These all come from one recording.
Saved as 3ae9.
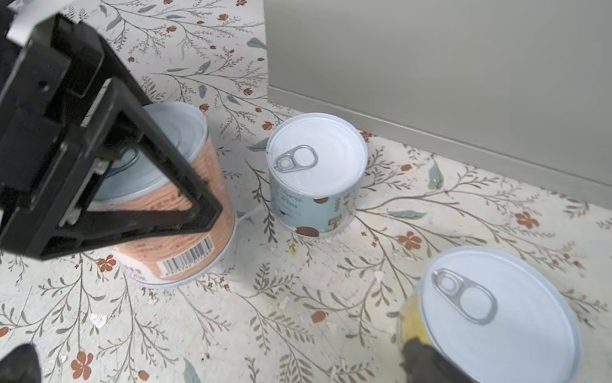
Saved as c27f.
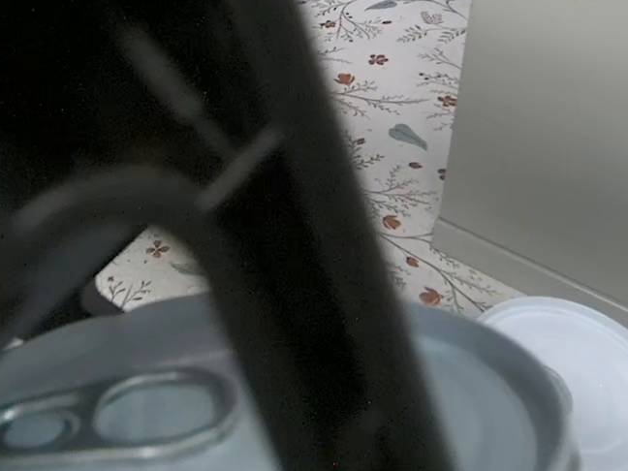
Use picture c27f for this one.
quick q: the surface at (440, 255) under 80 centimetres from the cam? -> Yep
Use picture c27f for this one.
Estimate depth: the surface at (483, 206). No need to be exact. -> Looks like 35 centimetres.
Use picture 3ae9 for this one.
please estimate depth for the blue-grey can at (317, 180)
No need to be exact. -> It's about 28 centimetres away.
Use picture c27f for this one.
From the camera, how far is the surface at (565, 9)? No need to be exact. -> About 27 centimetres.
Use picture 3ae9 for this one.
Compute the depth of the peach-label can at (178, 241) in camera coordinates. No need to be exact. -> 17 centimetres.
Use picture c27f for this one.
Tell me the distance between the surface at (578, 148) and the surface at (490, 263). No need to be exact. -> I'd say 9 centimetres.
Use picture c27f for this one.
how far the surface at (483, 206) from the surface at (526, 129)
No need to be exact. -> It comes to 5 centimetres.
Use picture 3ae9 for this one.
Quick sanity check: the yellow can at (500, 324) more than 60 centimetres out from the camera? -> Nope
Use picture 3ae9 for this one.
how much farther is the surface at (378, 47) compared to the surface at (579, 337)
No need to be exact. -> The surface at (378, 47) is farther by 8 centimetres.
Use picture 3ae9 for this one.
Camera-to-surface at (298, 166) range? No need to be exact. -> 29 centimetres or so.
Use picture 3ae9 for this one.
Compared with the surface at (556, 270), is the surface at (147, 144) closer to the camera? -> Yep
